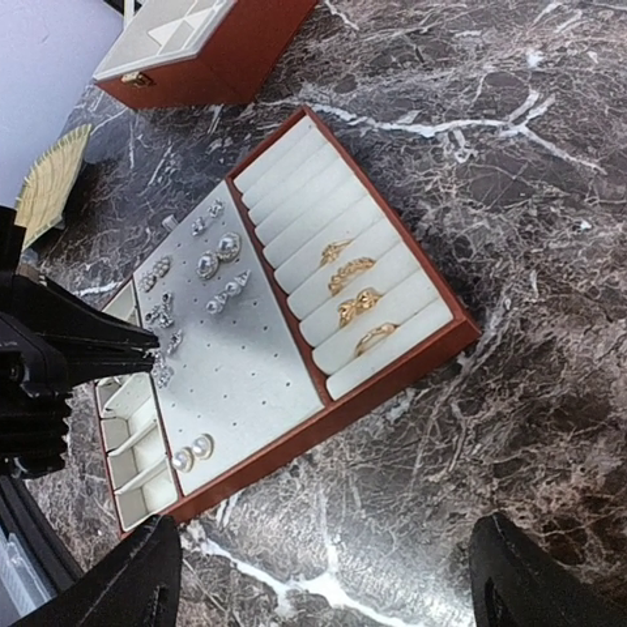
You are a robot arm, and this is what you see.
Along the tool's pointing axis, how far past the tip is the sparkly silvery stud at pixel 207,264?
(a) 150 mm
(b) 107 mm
(a)
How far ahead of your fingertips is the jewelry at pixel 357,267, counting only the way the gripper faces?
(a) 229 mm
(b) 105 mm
(b)
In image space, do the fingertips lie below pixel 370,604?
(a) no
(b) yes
(a)
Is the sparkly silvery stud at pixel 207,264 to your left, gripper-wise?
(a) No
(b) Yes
(b)
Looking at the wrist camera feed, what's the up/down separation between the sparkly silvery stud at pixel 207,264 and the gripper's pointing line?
14 mm up
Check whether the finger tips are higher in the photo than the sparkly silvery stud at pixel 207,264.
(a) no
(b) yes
(a)
